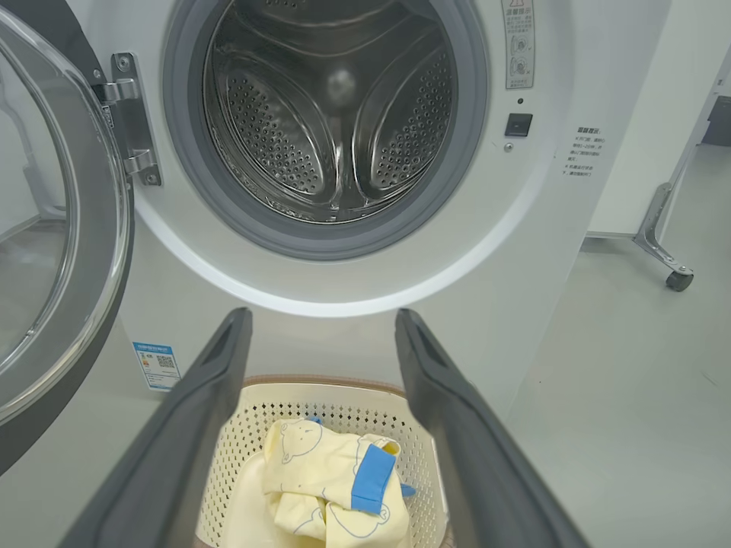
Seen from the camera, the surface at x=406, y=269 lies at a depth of 471 mm.
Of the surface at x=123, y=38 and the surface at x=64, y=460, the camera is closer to the surface at x=123, y=38.
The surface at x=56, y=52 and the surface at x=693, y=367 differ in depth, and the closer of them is the surface at x=56, y=52.
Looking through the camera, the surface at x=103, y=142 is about 286 mm away.
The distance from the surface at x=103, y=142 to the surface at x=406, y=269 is 342 mm.
